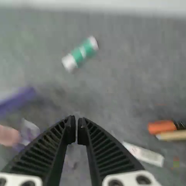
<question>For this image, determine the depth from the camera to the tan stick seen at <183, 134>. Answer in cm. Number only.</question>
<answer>26.4</answer>
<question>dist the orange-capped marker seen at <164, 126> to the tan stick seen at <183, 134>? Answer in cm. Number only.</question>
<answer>2.9</answer>
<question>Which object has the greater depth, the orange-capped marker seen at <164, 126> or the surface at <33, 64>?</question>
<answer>surface at <33, 64></answer>
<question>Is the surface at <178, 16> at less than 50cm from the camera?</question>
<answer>Yes</answer>
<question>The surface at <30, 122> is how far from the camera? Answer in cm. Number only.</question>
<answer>30.0</answer>
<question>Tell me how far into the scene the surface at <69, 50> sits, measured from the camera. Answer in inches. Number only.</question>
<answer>13.9</answer>
